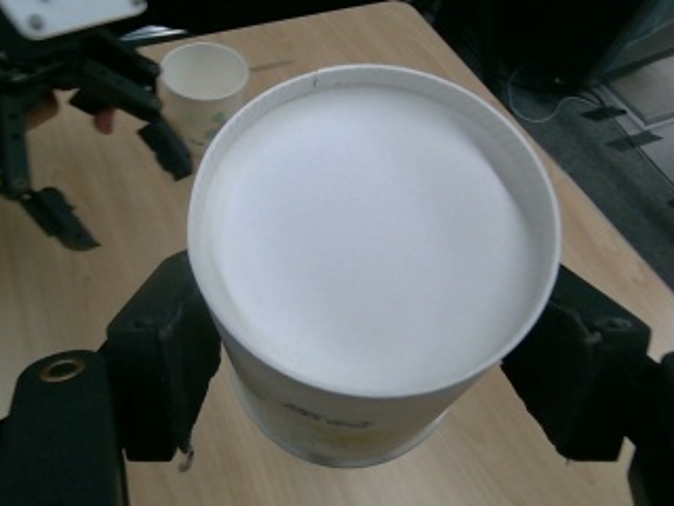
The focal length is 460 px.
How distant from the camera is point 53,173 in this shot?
0.396 metres

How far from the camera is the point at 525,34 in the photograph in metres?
1.566

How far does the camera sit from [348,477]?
313 mm

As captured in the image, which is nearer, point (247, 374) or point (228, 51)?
point (247, 374)

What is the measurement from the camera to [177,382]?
72 mm

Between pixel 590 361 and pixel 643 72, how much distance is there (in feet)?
7.101

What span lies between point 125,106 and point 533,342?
0.274m

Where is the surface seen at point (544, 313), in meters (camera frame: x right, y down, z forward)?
(0.036, 0.010, 0.080)

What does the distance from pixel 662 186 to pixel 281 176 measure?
1.765 metres

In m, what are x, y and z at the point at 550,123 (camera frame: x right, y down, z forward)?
(0.712, -0.433, 1.553)

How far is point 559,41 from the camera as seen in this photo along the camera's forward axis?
152.5 cm

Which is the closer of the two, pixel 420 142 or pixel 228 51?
pixel 420 142

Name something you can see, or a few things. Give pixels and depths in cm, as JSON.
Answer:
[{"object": "small cup", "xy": [203, 70], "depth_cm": 39.6}, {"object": "held cup", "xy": [375, 243], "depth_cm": 7.7}]

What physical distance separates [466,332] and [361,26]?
580mm

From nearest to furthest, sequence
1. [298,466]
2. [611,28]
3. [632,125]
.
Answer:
[298,466]
[611,28]
[632,125]

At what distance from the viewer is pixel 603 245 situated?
45.1cm

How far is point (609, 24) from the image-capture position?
1412 millimetres

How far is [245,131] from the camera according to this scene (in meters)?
0.080
